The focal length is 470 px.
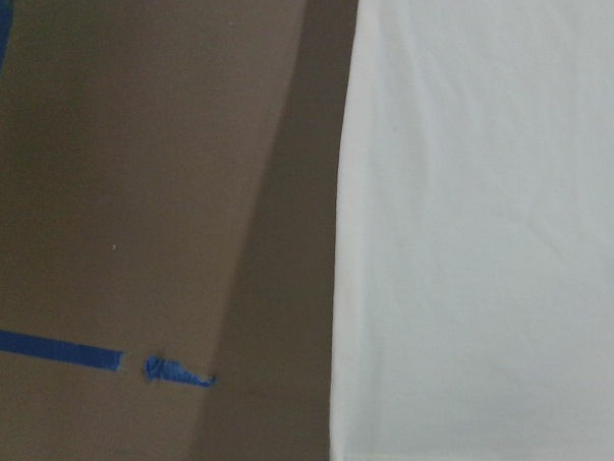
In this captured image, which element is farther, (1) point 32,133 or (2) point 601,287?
(2) point 601,287

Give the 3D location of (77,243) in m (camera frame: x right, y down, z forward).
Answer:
(-0.116, 0.007, 0.238)

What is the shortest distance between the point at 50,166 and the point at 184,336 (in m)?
0.109

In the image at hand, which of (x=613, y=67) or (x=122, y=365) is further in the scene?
(x=613, y=67)

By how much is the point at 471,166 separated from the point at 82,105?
0.205m

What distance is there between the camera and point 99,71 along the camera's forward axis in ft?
0.791

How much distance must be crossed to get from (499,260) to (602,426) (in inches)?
4.27

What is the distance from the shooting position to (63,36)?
239 millimetres

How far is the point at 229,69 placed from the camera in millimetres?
247

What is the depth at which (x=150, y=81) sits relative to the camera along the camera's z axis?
24.3cm

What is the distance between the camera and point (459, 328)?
0.826 ft

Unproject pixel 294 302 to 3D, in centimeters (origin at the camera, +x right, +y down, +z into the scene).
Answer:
(-0.6, 3.8, 24.8)

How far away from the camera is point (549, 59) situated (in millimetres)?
261

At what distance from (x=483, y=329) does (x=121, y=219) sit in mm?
198

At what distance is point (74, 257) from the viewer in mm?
238

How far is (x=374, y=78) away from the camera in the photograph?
25.4 centimetres

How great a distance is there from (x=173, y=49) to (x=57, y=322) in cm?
15.1

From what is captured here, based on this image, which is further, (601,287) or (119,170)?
(601,287)

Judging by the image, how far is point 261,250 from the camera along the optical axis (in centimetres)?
24.7

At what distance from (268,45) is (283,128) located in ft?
0.145

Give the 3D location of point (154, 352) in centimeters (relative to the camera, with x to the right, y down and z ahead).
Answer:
(-7.8, 6.2, 24.0)
